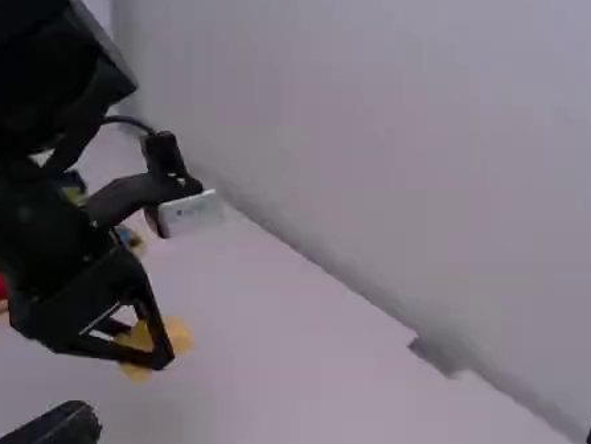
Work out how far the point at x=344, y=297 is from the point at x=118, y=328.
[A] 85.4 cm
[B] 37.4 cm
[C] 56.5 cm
B
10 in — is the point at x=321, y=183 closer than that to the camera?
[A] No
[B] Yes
A
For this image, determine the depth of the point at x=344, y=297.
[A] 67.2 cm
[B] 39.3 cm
A
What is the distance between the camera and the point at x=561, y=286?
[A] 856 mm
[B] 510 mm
B
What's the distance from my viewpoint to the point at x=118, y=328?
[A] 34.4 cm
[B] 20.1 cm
A
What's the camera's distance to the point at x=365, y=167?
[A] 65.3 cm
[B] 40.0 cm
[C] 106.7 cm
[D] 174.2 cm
A
